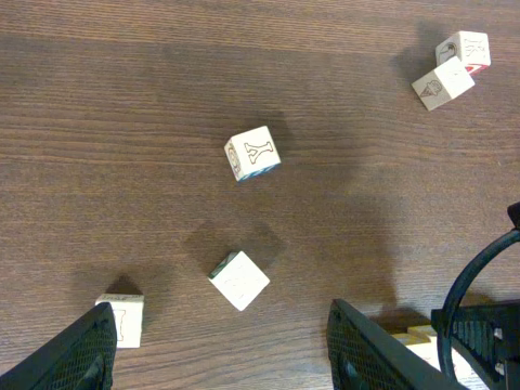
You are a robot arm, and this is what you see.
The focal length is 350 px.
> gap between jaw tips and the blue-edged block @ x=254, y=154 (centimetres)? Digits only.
17.9
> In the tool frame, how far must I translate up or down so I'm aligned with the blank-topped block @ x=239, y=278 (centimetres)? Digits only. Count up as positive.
-8.8
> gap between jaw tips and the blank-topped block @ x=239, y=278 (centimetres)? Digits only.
15.3
